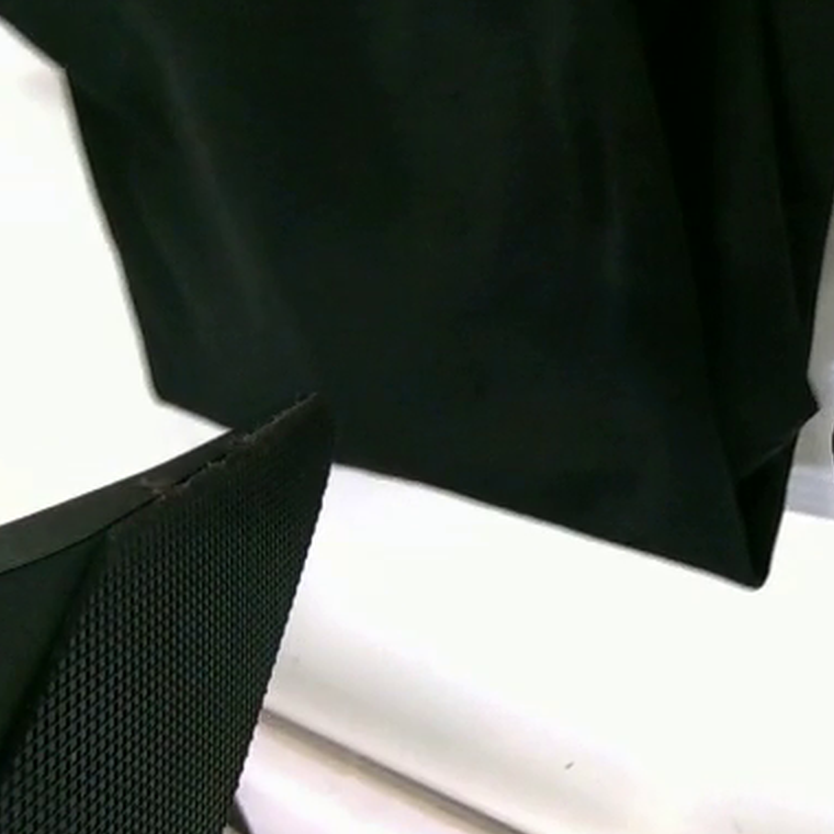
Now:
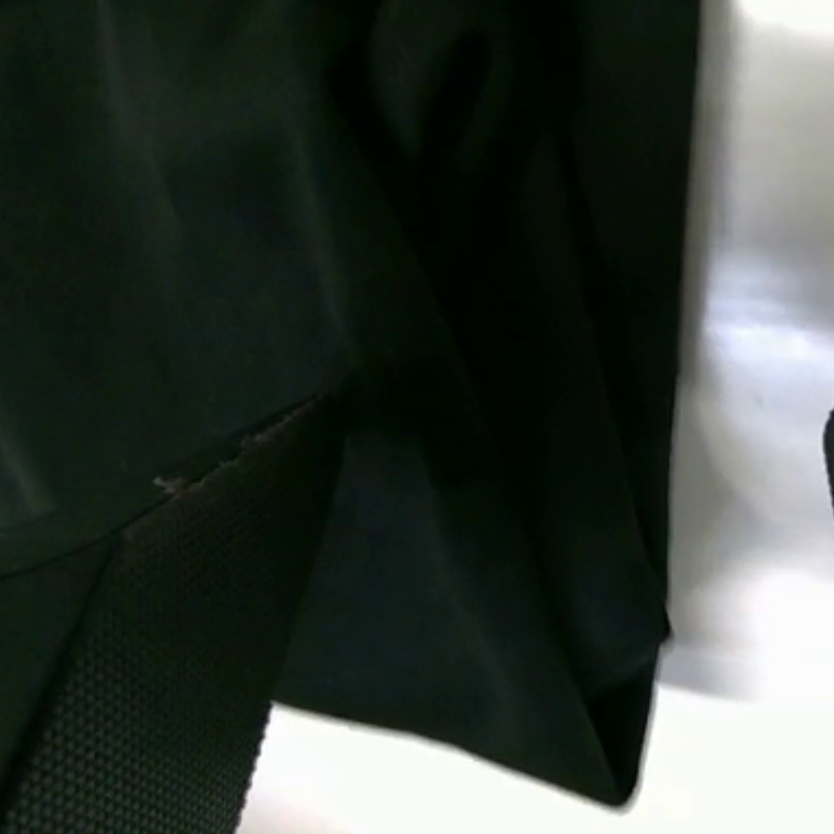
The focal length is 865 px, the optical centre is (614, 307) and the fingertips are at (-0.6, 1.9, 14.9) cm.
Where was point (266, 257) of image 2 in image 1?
[500, 40]
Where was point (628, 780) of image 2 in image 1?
[764, 562]
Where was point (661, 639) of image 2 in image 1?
[804, 421]
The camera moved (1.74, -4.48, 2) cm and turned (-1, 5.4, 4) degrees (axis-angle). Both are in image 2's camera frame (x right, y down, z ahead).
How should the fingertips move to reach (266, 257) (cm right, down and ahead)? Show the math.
In image 1: (500, 40)
Lens distortion: small
Corrected for the turn = (500, 40) rotated by (1, -5.4, -4) degrees = (395, 30)
Shift in y = 30 − 257 = -227 px
Pixels from centre = 30 − 307 = -277 px
Depth = (focal length × move down − pixels from centre × move ahead) / shift = (865 × (-4.48) − (-277) × 2) / (-227) = (-3875.2 − (-554)) / (-227) = -3321.2 / (-227) = 14.6 cm
Right of the camera = (x − centre x) × depth / focal length = (266 − 614) × 14.6 / 865 = -5.9 cm
Down from the camera = (y − centre y) × depth / focal length = (257 − 307) × 14.6 / 865 = -0.8 cm
Offset = (right, down, depth) − fingertips = (-5.9, -0.8, 14.6) − (-0.6, 1.9, 14.9) = (-5.3, -2.7, -0.3) cm
Is that point where the fingertips would close? no
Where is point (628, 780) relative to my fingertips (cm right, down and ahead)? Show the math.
In image 1: (764, 562)
Lens distortion: small
Corrected for the turn = (764, 562) rotated by (1, -5.4, -4) degrees = (697, 535)
Shift in y = 535 − 780 = -245 px
Pixels from centre = 535 − 307 = 228 px
Depth = (focal length × move down − pixels from centre × move ahead) / shift = (865 × (-4.48) − 228 × 2) / (-245) = (-3875.2 − 456) / (-245) = -4331.2 / (-245) = 17.7 cm
Right of the camera = (x − centre x) × depth / focal length = (628 − 614) × 17.7 / 865 = 0.3 cm
Down from the camera = (y − centre y) × depth / focal length = (780 − 307) × 17.7 / 865 = 9.7 cm
Offset = (right, down, depth) − fingertips = (0.3, 9.7, 17.7) − (-0.6, 1.9, 14.9) = (0.9, 7.8, 2.8) cm
Is that point where the fingertips would close? no
